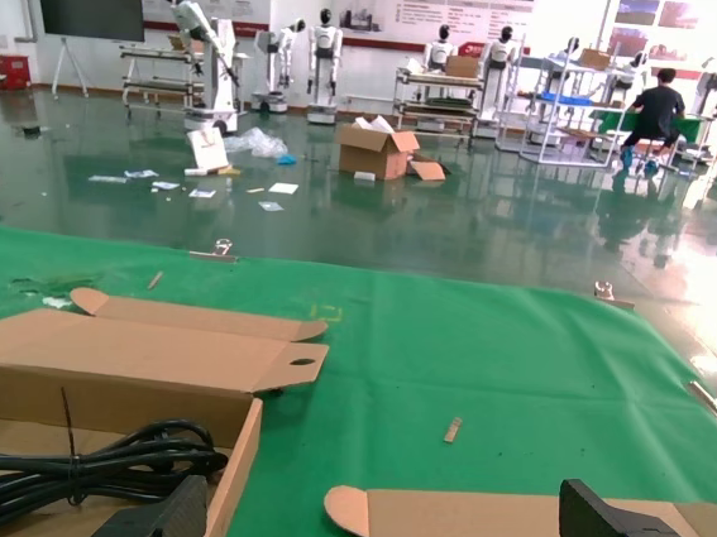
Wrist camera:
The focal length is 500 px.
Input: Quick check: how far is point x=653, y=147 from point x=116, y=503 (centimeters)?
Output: Around 628.2 centimeters
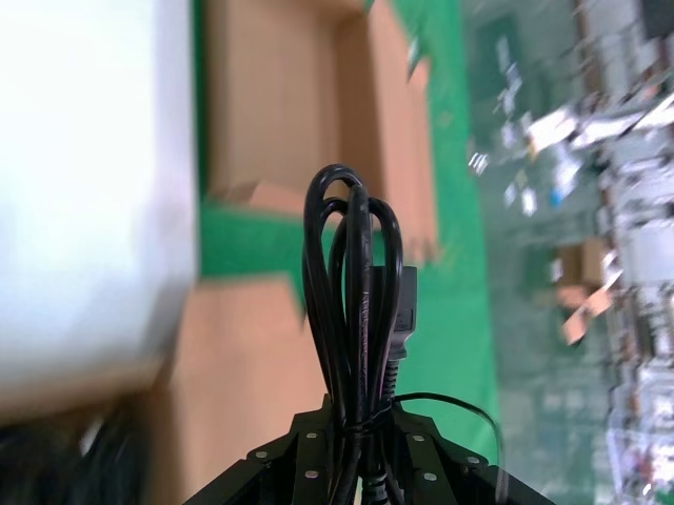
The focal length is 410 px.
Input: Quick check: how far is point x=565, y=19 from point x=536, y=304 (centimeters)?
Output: Around 397.7 centimeters
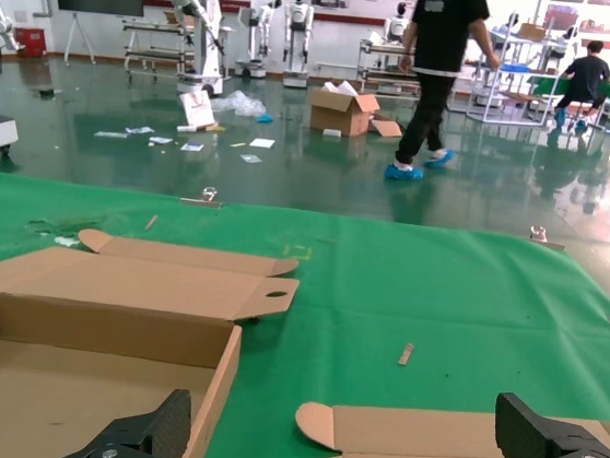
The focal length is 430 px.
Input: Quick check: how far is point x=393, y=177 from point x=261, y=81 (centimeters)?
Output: Around 393.0 centimeters
